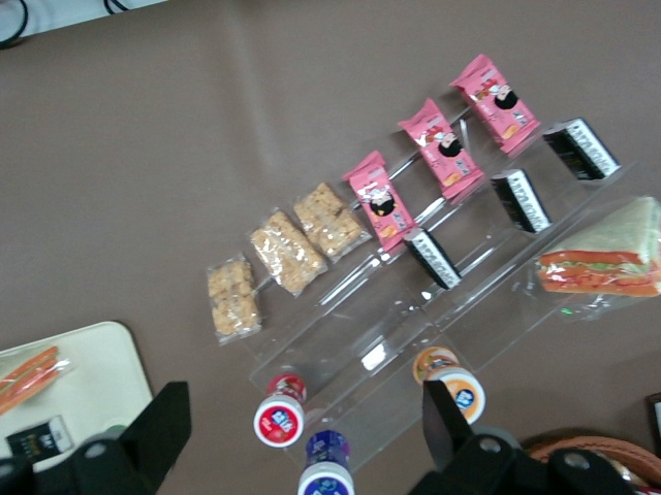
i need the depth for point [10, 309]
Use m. Somewhere near 0.613 meters.
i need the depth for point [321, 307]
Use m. Somewhere near 0.603 meters.
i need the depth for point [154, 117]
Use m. Somewhere near 0.583 meters.
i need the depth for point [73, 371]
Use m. Somewhere near 0.618 meters.
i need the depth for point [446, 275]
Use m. Somewhere near 0.454 meters.
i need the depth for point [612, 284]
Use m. Somewhere near 0.363 meters.
